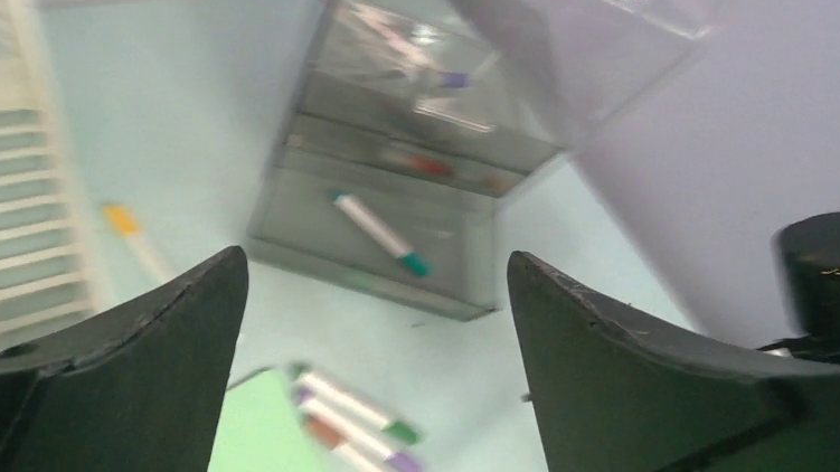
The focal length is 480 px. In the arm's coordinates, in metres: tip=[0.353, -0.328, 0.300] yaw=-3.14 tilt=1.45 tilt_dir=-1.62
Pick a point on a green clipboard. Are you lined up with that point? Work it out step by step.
Green clipboard: pixel (263, 441)
Going straight down, the gripper lands at: (243, 407)
Error right in the picture: about 0.018 m
Error up in the picture: about -0.023 m
Picture right, in the arm's axes = (cos(yaw), sin(yaw)) = (cos(-3.14), sin(-3.14)) = (-1.000, -0.002)
Picture up, in the arm's axes = (-sin(yaw), cos(yaw)) = (0.002, -1.000)
Move = error right * picture right + error up * picture up = 0.018 * (-1.000, -0.002) + (-0.023) * (0.002, -1.000) = (-0.018, 0.023) m
Target = tip + move = (0.353, -0.328) + (-0.018, 0.023) = (0.335, -0.305) m
Distance to move = sqrt((-0.018)^2 + 0.023^2) = 0.029 m
Lined up (within 0.02 m)? 0.029 >= 0.02, so no
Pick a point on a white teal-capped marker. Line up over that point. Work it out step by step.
White teal-capped marker: pixel (349, 203)
Going straight down, the gripper lands at: (243, 407)
Error right in the picture: about 0.077 m
Error up in the picture: about 0.200 m
Picture right, in the arm's axes = (cos(yaw), sin(yaw)) = (cos(-3.14), sin(-3.14)) = (-1.000, -0.002)
Picture up, in the arm's axes = (-sin(yaw), cos(yaw)) = (0.002, -1.000)
Move = error right * picture right + error up * picture up = 0.077 * (-1.000, -0.002) + 0.200 * (0.002, -1.000) = (-0.077, -0.200) m
Target = tip + move = (0.353, -0.328) + (-0.077, -0.200) = (0.276, -0.528) m
Distance to move = sqrt((-0.077)^2 + (-0.200)^2) = 0.214 m
Lined up to begin with (within 0.02 m)? 0.214 >= 0.02, so no
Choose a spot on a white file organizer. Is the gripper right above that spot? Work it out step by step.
White file organizer: pixel (16, 290)
Going straight down, the gripper lands at: (243, 407)
Error right in the picture: about -0.174 m
Error up in the picture: about 0.068 m
Picture right, in the arm's axes = (cos(yaw), sin(yaw)) = (cos(-3.14), sin(-3.14)) = (-1.000, -0.002)
Picture up, in the arm's axes = (-sin(yaw), cos(yaw)) = (0.002, -1.000)
Move = error right * picture right + error up * picture up = -0.174 * (-1.000, -0.002) + 0.068 * (0.002, -1.000) = (0.174, -0.068) m
Target = tip + move = (0.353, -0.328) + (0.174, -0.068) = (0.527, -0.396) m
Distance to move = sqrt(0.174^2 + (-0.068)^2) = 0.187 m
Lined up (within 0.02 m)? 0.187 >= 0.02, so no
